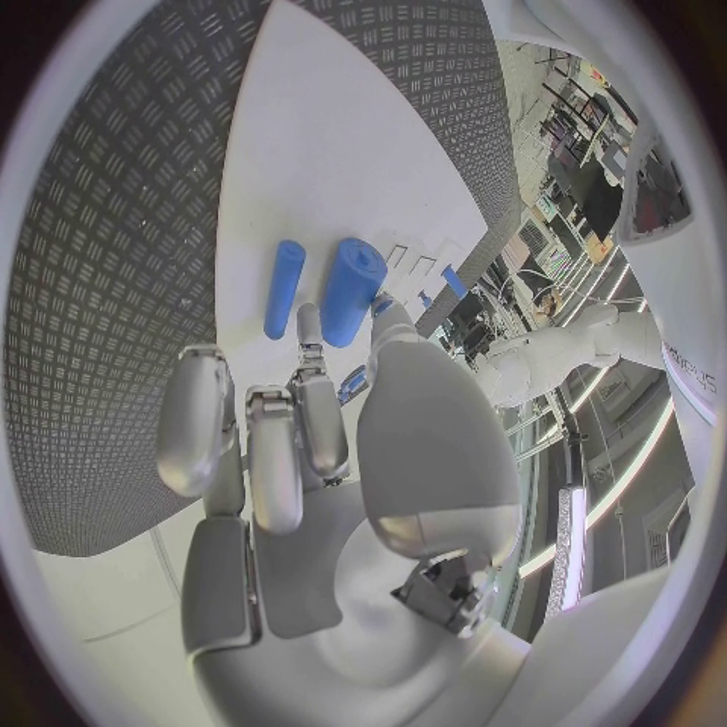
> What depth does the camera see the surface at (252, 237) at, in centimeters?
About 8.0 cm
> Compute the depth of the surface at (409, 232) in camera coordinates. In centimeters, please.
About 15.9 cm
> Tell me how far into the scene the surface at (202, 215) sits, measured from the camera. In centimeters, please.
About 6.0 cm
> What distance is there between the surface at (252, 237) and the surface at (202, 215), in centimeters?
About 2.5 cm
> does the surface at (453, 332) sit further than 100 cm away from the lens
Yes
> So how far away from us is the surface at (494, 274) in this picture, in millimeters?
About 681 mm
